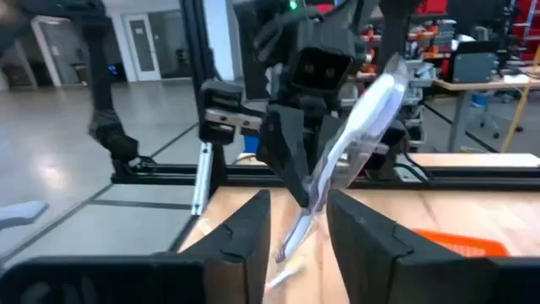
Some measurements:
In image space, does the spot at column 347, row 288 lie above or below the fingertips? Below.
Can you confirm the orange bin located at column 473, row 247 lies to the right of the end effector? Yep.
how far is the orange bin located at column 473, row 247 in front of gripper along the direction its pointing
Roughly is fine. 18cm.
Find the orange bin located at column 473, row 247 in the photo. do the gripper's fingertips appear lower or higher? Higher.
